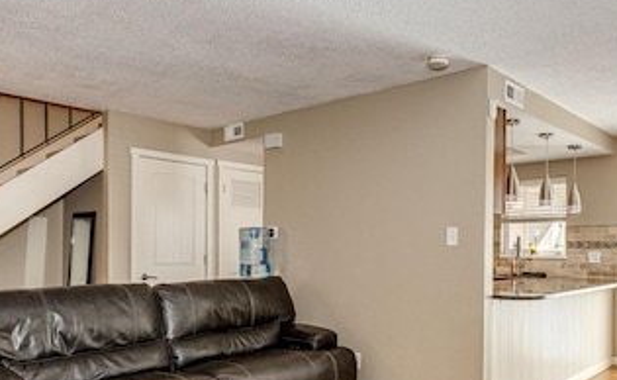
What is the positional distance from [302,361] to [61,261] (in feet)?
10.9

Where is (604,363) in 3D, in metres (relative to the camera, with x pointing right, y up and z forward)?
(2.91, -1.69, 4.89)

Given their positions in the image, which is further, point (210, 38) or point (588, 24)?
point (210, 38)

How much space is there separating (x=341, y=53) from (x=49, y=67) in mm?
2014

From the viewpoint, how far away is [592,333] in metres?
4.66

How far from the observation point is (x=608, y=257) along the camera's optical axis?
5200 millimetres

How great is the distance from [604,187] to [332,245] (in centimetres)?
300

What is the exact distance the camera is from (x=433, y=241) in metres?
3.69

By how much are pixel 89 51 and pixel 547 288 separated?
352 cm

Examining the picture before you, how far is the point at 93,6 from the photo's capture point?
10.1 ft

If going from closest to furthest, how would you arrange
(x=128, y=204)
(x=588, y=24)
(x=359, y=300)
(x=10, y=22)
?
1. (x=588, y=24)
2. (x=10, y=22)
3. (x=359, y=300)
4. (x=128, y=204)

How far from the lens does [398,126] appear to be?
4012mm

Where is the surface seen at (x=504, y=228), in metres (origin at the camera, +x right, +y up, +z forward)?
(2.31, -0.45, 6.20)

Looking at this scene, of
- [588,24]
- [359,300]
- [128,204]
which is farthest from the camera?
[128,204]

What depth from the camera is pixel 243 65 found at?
12.6 feet

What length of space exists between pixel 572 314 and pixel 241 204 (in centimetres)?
357

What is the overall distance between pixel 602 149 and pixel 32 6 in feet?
15.2

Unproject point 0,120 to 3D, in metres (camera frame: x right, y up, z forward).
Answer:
(-2.64, 0.56, 5.46)

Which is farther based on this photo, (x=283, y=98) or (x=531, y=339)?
(x=283, y=98)

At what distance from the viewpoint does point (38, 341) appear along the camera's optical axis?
3118mm

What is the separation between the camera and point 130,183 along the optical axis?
532 cm

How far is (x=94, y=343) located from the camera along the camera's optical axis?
328cm

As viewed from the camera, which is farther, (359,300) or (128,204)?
(128,204)
